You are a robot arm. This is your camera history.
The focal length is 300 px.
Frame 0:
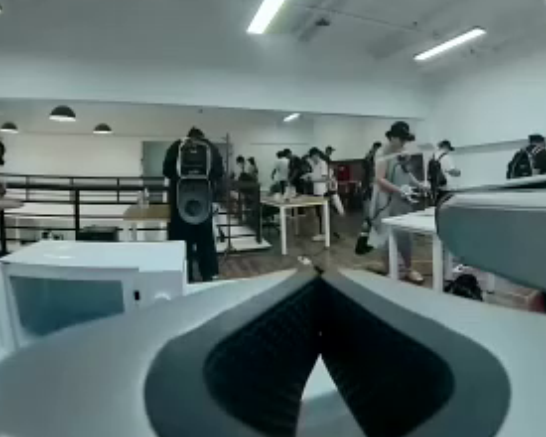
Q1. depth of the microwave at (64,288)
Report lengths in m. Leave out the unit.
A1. 0.83

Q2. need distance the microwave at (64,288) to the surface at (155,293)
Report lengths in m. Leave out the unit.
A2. 0.37

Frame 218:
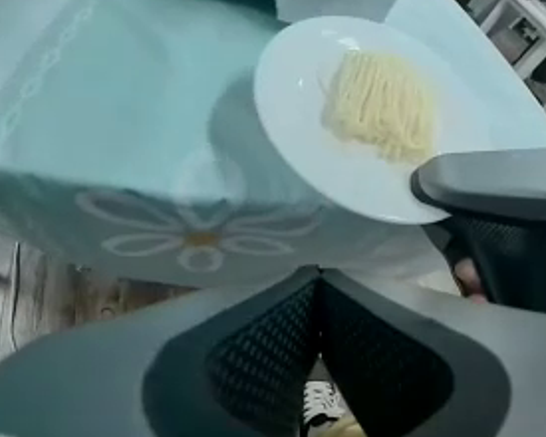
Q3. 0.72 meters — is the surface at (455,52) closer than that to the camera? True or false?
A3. true

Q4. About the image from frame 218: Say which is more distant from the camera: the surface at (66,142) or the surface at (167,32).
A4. surface at (167,32)

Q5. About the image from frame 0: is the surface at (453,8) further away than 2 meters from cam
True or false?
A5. true

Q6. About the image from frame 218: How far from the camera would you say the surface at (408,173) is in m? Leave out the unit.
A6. 0.15

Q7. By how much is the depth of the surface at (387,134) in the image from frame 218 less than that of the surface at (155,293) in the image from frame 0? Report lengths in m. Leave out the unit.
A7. 0.53

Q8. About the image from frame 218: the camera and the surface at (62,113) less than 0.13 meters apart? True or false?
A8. false

